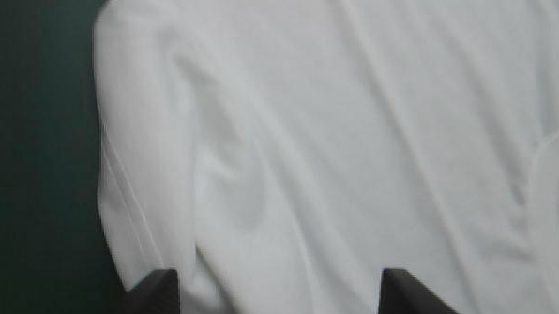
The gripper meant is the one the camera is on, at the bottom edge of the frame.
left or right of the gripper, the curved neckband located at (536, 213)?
Right.
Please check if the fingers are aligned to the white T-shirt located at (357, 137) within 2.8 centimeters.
Nope.
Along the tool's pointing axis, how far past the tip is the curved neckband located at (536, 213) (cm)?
16.7 centimeters.
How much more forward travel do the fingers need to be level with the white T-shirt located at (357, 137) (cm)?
15.6 centimeters.
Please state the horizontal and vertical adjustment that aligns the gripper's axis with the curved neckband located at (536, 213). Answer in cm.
16.3 centimeters right, 5.3 centimeters down.
